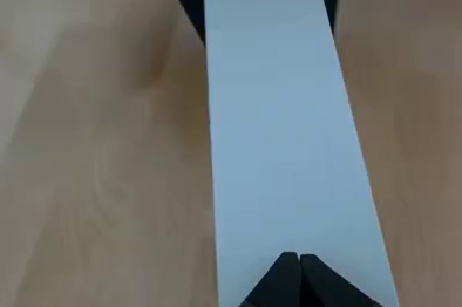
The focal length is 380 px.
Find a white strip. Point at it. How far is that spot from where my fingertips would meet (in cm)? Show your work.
Where the fingertips would meet: pixel (299, 269), depth ≈ 10.9 cm
White strip: pixel (294, 202), depth ≈ 11.2 cm
Forward = object depth - fingertip depth = 11.2 - 10.9 = 0.3 cm
Right of the fingertips ≈ -0.1 cm
Down from the fingertips ≈ -1.9 cm
Total distance = √(forward² + right² + down²) = √(0.3² + (-0.1)² + (-1.9)²) = 1.9 cm
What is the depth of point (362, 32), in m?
0.17
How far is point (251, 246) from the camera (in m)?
0.11
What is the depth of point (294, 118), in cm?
12.7
